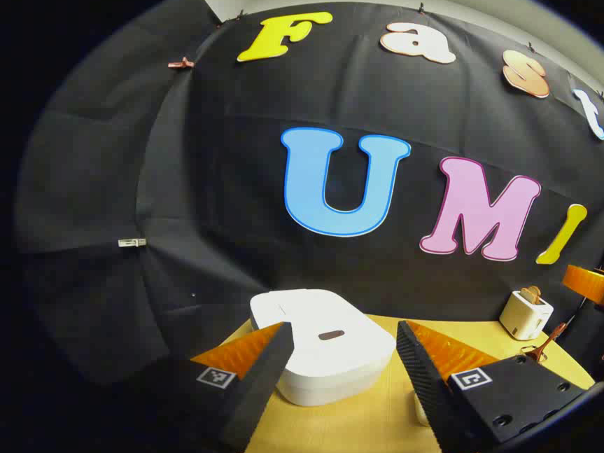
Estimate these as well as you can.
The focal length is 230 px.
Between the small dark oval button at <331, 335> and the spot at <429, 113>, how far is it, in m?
0.62
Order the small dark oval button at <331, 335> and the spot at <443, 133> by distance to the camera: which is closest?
small dark oval button at <331, 335>
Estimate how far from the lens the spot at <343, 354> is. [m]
0.30
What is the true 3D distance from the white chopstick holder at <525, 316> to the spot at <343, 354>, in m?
0.69
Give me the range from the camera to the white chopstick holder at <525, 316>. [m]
0.41
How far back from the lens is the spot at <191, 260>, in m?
0.71
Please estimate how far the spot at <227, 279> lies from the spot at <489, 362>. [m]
0.80
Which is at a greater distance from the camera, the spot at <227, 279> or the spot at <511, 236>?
spot at <227, 279>
